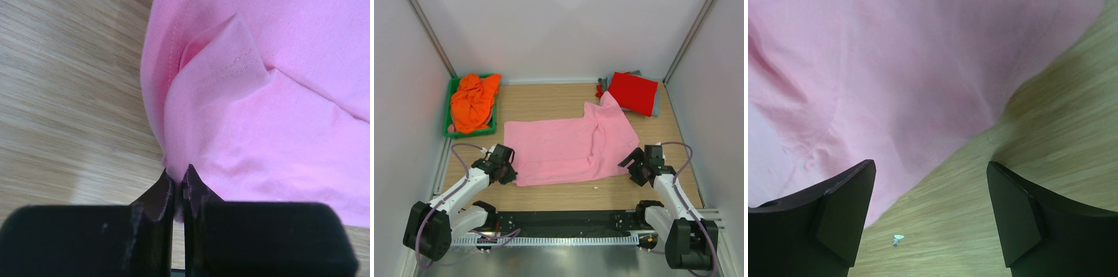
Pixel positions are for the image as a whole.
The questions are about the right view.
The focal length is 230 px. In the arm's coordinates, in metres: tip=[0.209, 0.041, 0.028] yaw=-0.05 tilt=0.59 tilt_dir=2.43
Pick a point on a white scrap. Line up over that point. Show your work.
White scrap: pixel (898, 238)
Spot straight below the gripper: (942, 151)
Gap right in the image ≈ -0.051 m
Gap up in the image ≈ -0.133 m
Image right, in the arm's axes = (cos(yaw), sin(yaw)) = (cos(-0.05), sin(-0.05)) = (0.999, -0.050)
Image up, in the arm's axes = (-sin(yaw), cos(yaw)) = (0.050, 0.999)
Move = gap right × image right + gap up × image up = -0.051 × (0.999, -0.050) + (-0.133) × (0.050, 0.999) = (-0.058, -0.130) m
Target = tip + move = (0.209, 0.041) + (-0.058, -0.130) = (0.151, -0.089) m
Length of the move = √((-0.058)² + (-0.130)²) = 0.142 m
Lined up before moving (within 0.02 m)? 0.142 ≥ 0.02, so no
